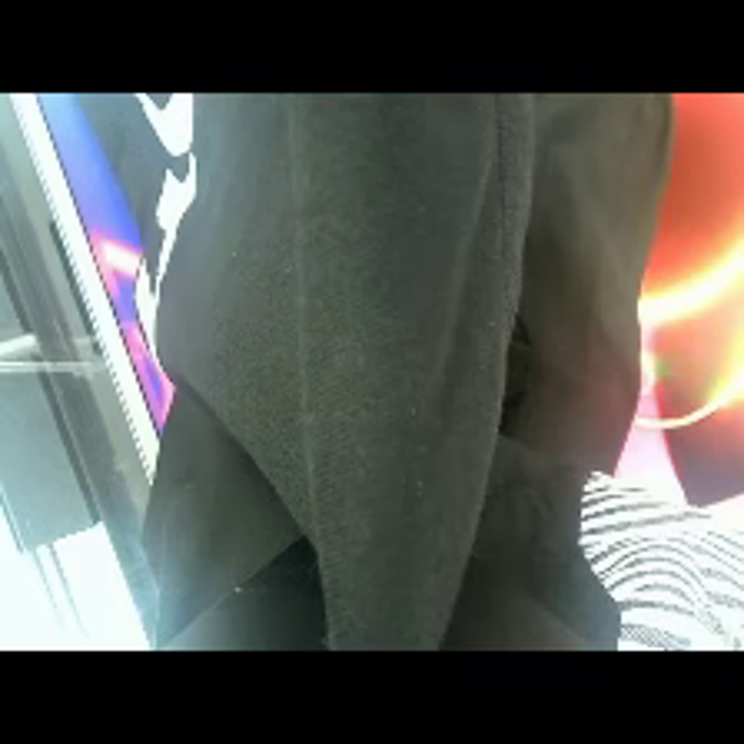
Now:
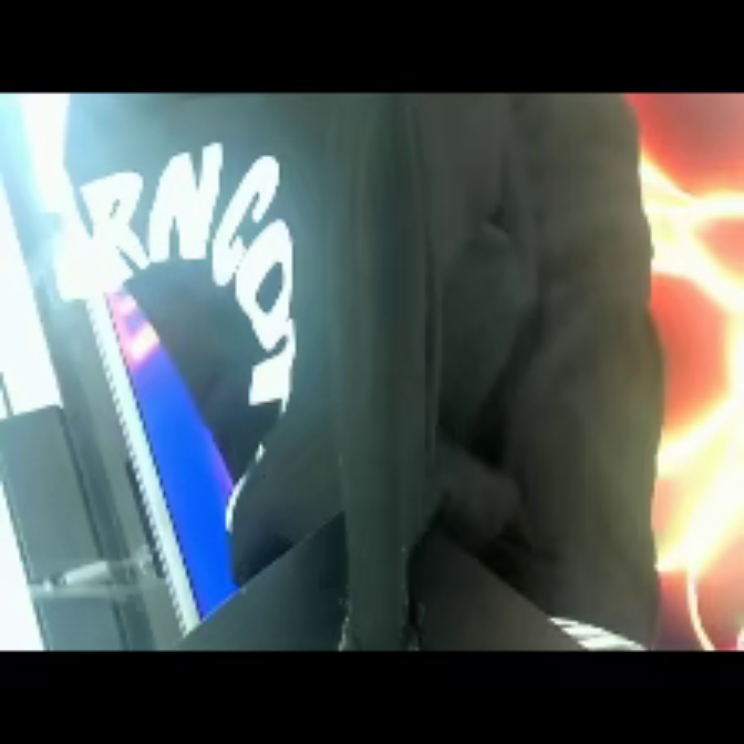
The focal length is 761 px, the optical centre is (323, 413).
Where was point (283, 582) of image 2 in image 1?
on the gripper
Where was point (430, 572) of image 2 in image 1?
on the gripper
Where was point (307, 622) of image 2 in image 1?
on the gripper
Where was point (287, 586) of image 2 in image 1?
on the gripper
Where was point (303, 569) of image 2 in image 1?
on the gripper
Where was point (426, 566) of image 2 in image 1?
on the gripper
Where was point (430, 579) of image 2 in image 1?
on the gripper
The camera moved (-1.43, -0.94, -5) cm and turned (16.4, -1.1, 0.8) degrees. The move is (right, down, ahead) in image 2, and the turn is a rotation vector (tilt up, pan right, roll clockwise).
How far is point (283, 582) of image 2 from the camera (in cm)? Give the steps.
Match in image 1: it moves with the camera, so can't triangulate
Estimated depth ≈ 12.0 cm
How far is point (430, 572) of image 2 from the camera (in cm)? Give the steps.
Match in image 1: it moves with the camera, so can't triangulate
Estimated depth ≈ 12.7 cm
